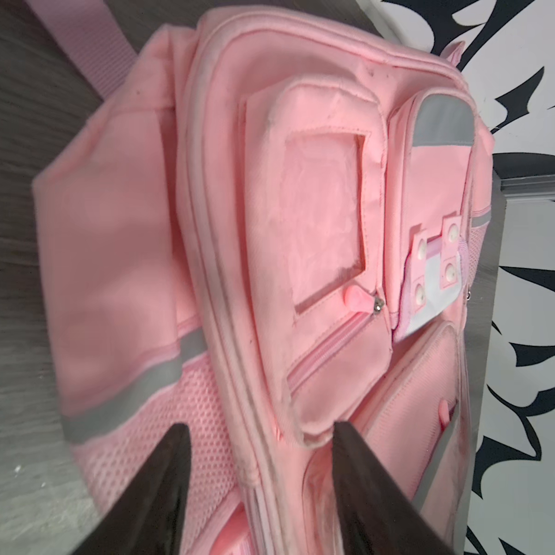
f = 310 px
Query: In the OpenGL convention, where the camera looks down the negative z axis, which object has a z value nearer to zero, the grey reflective strip @ <443, 126> or the pink strap @ <79, 21>?
Result: The pink strap.
Query: Which direction, left or right, should a viewer glance to move from the grey reflective strip @ <443, 126> over to the pink strap @ <79, 21> in this picture?
Result: Left.
Query: Sorting detections by x ascending, would the grey reflective strip @ <443, 126> come before or after an object sitting exactly at the image centre?
Result: After.
Query: Pulling the pink strap @ <79, 21> toward the side edge of the photo it's farthest from: right or left?
Result: Right.
